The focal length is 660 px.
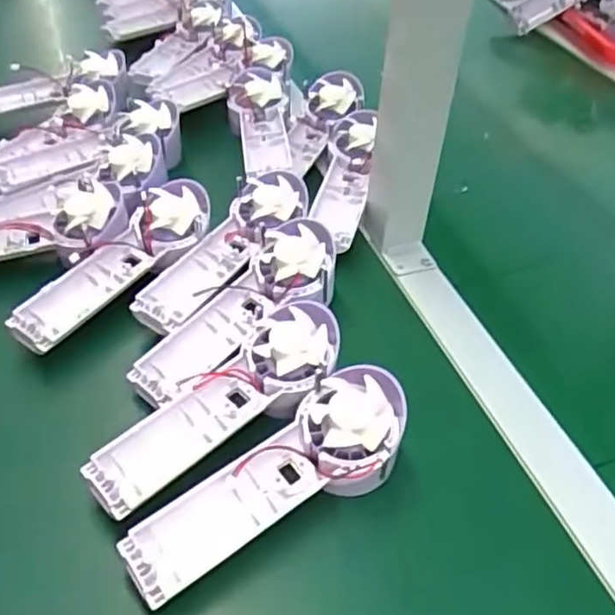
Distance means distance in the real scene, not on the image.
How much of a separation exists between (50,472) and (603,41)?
2.849ft

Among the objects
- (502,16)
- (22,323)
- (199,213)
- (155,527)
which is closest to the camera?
(155,527)

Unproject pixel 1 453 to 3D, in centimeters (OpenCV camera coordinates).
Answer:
(-20.1, 9.5, 43.9)

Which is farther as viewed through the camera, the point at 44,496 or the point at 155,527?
the point at 44,496

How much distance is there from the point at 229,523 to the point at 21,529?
136 mm

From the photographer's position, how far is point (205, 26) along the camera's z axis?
78.5 cm

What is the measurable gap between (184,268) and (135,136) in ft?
0.477

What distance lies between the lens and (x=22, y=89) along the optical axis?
2.176 feet

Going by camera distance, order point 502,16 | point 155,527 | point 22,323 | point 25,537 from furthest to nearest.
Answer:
point 502,16 > point 22,323 > point 25,537 > point 155,527

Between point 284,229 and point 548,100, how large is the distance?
73.7 cm

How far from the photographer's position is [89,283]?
19.41 inches

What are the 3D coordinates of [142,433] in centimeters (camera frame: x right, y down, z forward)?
(-10.0, 7.5, 40.3)

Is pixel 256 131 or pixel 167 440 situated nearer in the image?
pixel 167 440

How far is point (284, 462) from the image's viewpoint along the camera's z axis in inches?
15.54

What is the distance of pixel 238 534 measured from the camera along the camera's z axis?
362 mm

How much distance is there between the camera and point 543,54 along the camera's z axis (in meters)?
0.949

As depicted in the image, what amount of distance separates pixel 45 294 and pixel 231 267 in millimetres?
135

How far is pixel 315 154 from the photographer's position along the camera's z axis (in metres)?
0.634

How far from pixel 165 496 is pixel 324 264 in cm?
19.6

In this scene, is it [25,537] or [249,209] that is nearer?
[25,537]

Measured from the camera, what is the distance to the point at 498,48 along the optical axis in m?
0.966

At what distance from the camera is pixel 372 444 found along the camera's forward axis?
38.5 centimetres

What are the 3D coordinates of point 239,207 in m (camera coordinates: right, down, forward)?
(-0.057, -0.084, 0.546)
